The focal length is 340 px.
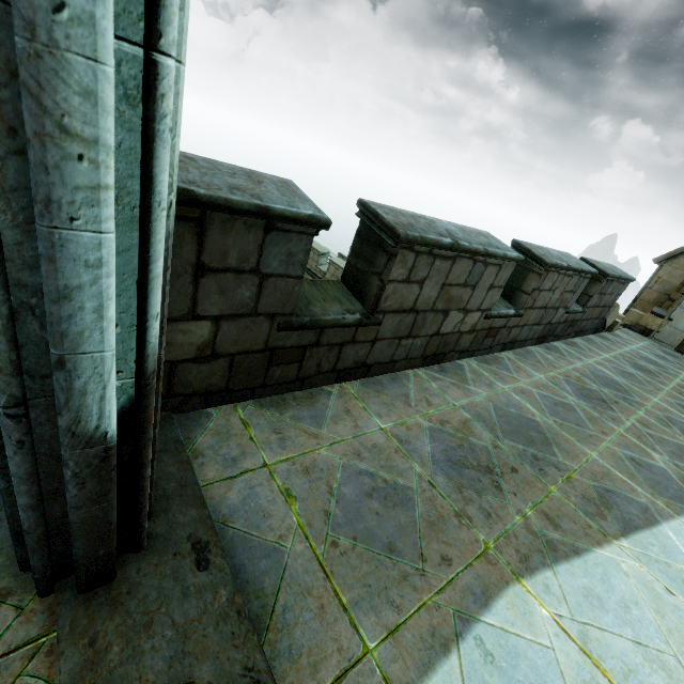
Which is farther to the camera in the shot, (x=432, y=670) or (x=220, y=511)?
(x=220, y=511)

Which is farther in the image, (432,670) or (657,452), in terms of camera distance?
(657,452)

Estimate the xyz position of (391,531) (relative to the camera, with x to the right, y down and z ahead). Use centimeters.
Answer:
(33, 128, 230)

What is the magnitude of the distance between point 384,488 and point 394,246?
200 cm

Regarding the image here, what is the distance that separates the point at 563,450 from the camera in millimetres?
3809

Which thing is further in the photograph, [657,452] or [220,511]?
[657,452]

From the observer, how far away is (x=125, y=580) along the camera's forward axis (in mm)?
1599

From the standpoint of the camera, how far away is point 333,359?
334cm

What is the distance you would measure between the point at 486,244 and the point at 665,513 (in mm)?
3274

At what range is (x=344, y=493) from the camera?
8.04ft

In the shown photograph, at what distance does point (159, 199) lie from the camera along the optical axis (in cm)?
94

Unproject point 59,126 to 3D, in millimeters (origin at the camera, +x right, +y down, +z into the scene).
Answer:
(-574, -437, 694)

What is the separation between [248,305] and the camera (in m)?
2.44

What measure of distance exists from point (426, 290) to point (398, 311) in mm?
395

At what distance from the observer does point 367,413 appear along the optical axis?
3.32 m

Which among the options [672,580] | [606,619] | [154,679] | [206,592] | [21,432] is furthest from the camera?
[672,580]

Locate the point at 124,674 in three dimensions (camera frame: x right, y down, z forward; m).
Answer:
(-0.86, 1.31, 1.34)

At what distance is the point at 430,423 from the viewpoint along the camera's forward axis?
11.4 ft

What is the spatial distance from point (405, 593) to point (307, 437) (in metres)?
1.25

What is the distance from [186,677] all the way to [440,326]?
12.2 feet

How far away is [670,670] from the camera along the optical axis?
2064 millimetres

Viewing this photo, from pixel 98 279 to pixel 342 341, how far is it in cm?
247

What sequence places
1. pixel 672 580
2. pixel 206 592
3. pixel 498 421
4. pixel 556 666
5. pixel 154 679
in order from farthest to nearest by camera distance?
1. pixel 498 421
2. pixel 672 580
3. pixel 556 666
4. pixel 206 592
5. pixel 154 679
